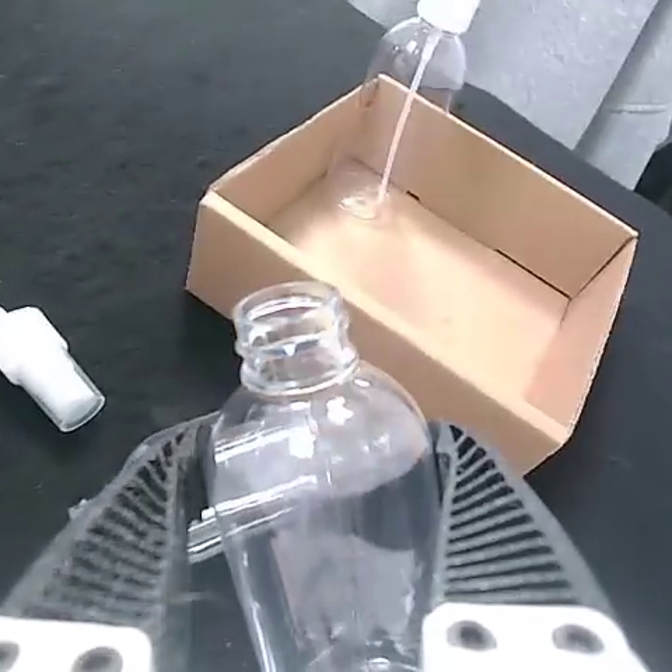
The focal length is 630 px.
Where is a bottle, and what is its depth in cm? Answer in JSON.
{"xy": [325, 479], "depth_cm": 10.6}
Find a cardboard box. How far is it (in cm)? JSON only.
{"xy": [483, 287], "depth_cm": 31.4}
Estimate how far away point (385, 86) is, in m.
0.292
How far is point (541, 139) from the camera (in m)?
0.413
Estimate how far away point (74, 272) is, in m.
0.260
